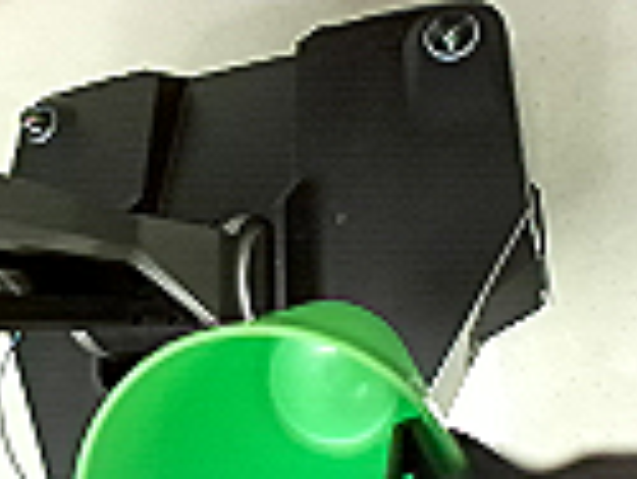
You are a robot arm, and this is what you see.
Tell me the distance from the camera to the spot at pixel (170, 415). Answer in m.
0.15 meters.
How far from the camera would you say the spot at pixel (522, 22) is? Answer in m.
Roughly 0.73 meters.
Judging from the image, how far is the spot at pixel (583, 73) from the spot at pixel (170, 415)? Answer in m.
0.77 meters
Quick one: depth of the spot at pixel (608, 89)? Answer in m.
I'd estimate 0.67 meters.
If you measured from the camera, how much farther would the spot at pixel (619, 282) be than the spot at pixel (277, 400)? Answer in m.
Estimated 0.43 meters.
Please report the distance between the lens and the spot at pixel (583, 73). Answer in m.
Depth: 0.68 meters.
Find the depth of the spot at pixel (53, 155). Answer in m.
About 0.63 meters from the camera.
